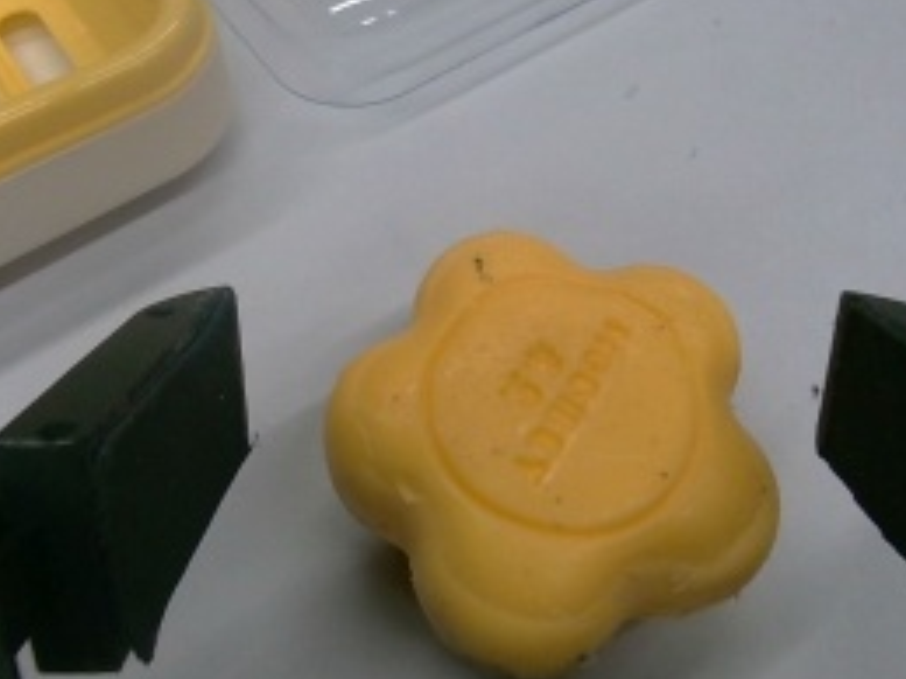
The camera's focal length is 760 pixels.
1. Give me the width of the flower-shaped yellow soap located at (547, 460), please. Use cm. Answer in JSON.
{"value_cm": 5.9}
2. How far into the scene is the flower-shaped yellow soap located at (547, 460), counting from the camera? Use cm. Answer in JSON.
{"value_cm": 9.8}
